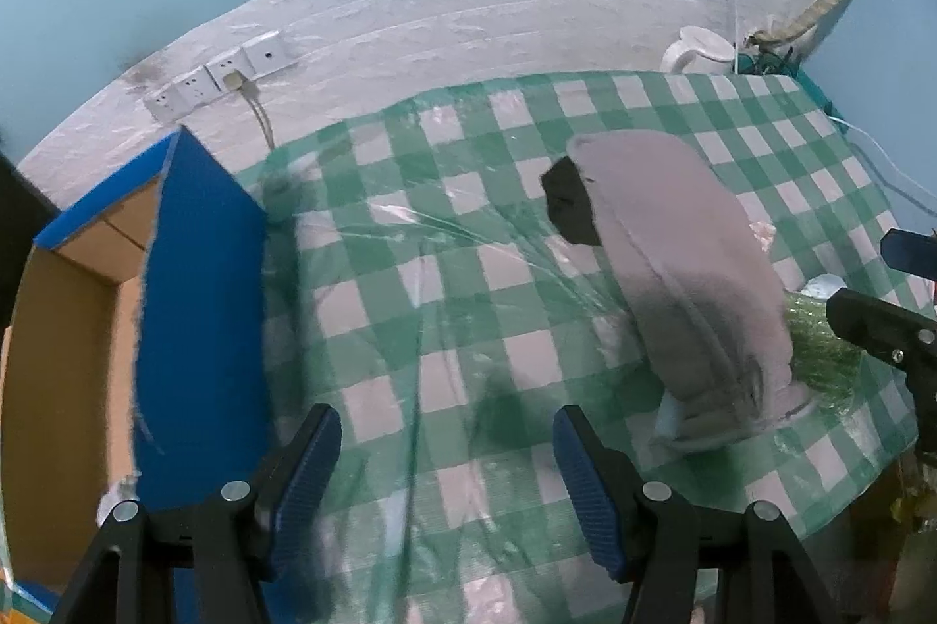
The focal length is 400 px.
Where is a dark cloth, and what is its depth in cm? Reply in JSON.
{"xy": [569, 204], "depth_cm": 25.8}
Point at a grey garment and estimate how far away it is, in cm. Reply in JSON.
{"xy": [684, 270], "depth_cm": 18.9}
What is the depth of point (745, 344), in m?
0.163
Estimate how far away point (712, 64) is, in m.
0.525
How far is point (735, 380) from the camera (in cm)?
15.9
